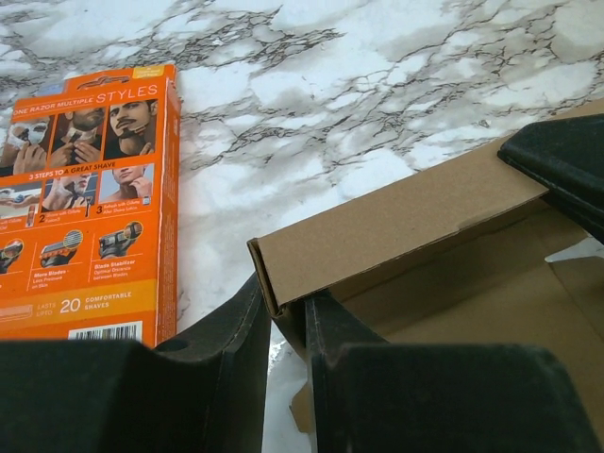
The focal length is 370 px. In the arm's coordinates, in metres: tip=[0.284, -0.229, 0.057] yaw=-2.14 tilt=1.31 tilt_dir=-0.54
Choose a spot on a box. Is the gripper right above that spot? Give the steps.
Box: at (89, 155)
Spot straight below the gripper: (288, 277)
Error right in the image ≈ -0.117 m
Error up in the image ≈ 0.082 m
Image right, in the arm's axes = (cos(yaw), sin(yaw)) = (cos(-2.14), sin(-2.14)) = (-0.539, -0.842)
Image up, in the arm's axes = (-sin(yaw), cos(yaw)) = (0.842, -0.539)
Move = error right × image right + error up × image up = -0.117 × (-0.539, -0.842) + 0.082 × (0.842, -0.539) = (0.132, 0.054) m
Goal = tip + move = (0.284, -0.229) + (0.132, 0.054) = (0.416, -0.175) m
Distance to move = √(0.132² + 0.054²) = 0.143 m
Lined up (within 0.02 m)? 0.143 ≥ 0.02, so no
